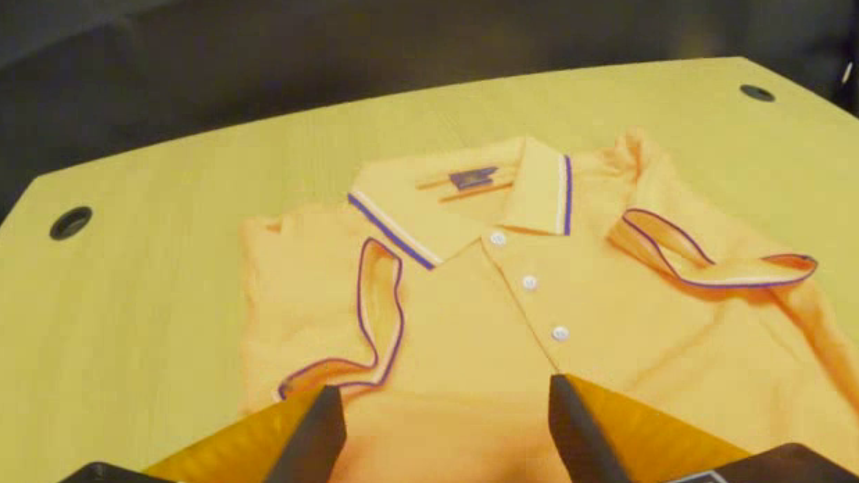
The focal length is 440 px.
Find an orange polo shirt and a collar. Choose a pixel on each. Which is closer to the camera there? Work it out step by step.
Orange polo shirt: pixel (514, 261), depth ~ 28.0 cm
Collar: pixel (428, 231), depth ~ 32.9 cm
Compare the depths: 28.0 < 32.9
Closer to the camera: orange polo shirt
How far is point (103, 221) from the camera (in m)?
0.360
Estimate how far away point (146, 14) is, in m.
0.434
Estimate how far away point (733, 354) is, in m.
0.190
